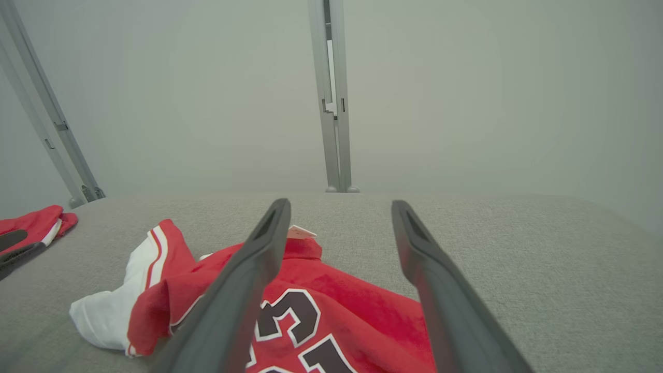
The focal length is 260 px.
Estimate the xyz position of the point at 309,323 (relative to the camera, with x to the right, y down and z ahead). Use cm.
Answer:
(-1.7, 10.4, 19.4)

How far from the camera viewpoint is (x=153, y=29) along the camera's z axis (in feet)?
2.252

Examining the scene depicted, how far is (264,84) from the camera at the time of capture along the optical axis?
69.7cm

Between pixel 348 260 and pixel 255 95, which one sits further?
pixel 255 95

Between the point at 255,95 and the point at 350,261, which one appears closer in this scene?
the point at 350,261

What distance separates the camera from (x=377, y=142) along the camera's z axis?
0.709 metres

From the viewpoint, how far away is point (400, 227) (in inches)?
3.75

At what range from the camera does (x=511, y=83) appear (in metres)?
0.588

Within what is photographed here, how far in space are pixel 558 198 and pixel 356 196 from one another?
331 millimetres

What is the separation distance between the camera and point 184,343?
5.4 centimetres

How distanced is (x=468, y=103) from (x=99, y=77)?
109.2 centimetres

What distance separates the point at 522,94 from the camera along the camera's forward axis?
1.942ft

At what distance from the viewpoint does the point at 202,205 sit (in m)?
0.471

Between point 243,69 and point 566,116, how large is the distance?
818 mm

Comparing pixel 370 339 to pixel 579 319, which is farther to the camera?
pixel 579 319

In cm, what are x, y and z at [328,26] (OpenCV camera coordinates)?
(-1.0, -38.8, 61.6)

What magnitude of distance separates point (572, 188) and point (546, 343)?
0.666 metres

